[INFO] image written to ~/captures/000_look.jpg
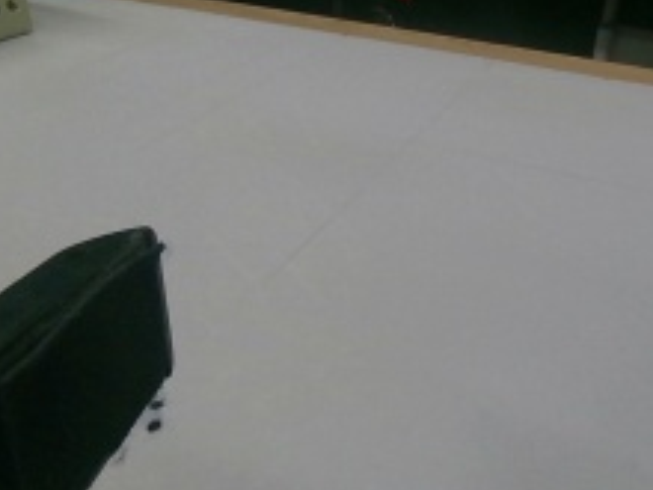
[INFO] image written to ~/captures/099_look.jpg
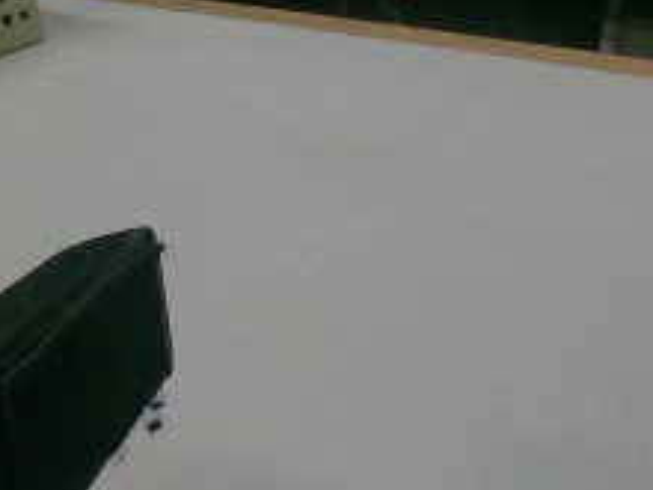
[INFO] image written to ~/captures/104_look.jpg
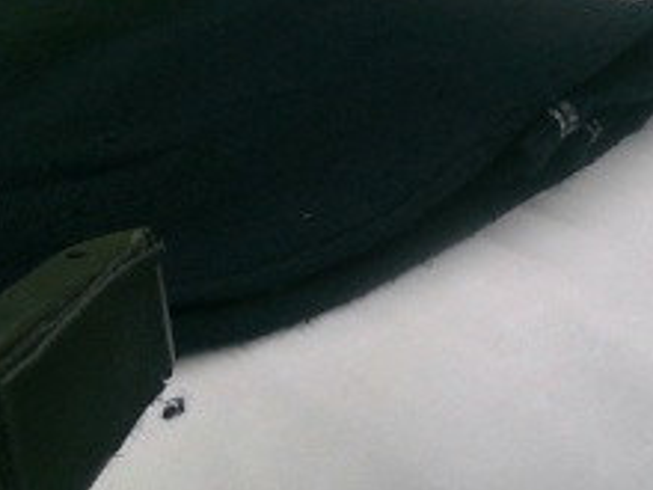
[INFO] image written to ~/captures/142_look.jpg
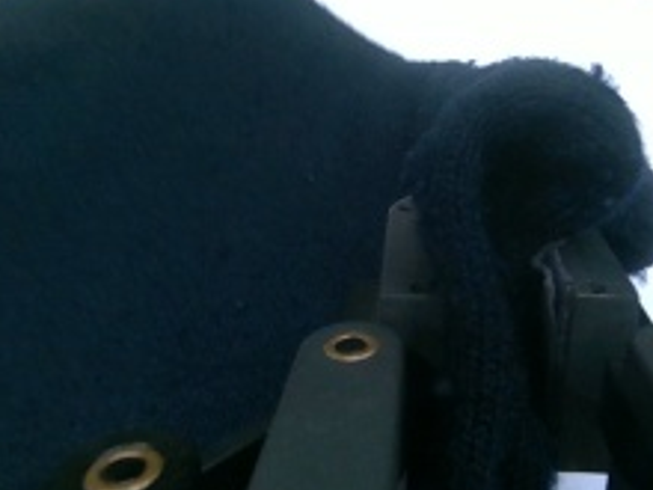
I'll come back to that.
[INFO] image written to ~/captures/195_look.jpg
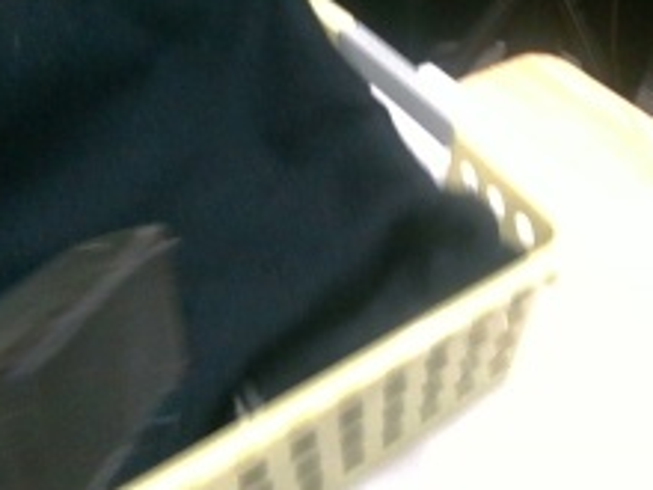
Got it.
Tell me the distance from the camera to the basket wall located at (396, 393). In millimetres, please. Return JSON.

{"answer_mm": 187}

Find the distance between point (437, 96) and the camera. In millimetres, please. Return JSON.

{"answer_mm": 234}

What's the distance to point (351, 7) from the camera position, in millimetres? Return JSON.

{"answer_mm": 1149}

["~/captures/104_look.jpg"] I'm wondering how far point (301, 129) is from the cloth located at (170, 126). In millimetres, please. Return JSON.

{"answer_mm": 43}

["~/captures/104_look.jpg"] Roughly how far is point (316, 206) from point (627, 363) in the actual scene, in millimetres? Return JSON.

{"answer_mm": 90}

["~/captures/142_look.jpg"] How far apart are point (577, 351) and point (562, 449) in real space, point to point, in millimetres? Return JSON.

{"answer_mm": 13}

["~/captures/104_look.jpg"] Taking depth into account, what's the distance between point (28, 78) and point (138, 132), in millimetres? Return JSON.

{"answer_mm": 64}

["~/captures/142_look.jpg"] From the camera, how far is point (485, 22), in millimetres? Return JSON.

{"answer_mm": 242}

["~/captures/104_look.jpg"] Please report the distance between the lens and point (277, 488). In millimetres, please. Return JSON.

{"answer_mm": 136}

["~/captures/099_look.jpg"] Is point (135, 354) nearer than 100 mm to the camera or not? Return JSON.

{"answer": true}

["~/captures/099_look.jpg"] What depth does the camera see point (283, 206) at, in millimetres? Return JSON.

{"answer_mm": 295}

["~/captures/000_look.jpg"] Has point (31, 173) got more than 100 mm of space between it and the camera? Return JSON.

{"answer": true}

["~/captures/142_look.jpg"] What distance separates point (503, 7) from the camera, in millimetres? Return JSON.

{"answer_mm": 248}

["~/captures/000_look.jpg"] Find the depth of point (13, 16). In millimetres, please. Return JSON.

{"answer_mm": 492}

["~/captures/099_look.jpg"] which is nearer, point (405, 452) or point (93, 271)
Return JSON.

{"answer": "point (93, 271)"}

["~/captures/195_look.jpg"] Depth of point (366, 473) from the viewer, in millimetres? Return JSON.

{"answer_mm": 217}

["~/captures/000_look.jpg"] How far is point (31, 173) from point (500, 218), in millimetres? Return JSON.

{"answer_mm": 217}

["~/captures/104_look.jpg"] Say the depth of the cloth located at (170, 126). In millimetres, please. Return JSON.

{"answer_mm": 218}

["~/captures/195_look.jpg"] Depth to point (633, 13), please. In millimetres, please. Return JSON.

{"answer_mm": 1142}

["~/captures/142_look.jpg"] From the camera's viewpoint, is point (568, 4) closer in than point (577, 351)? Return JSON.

{"answer": false}

